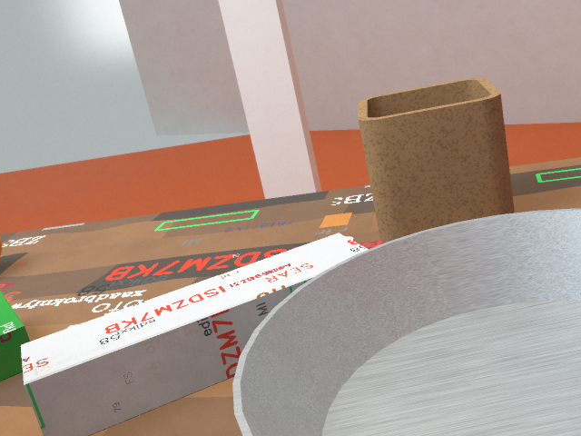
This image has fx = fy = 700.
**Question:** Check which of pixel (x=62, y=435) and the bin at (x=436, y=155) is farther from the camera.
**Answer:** the bin at (x=436, y=155)

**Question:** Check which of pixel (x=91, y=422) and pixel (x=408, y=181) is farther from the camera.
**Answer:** pixel (x=408, y=181)

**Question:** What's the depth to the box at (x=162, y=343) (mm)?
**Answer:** 349 millimeters

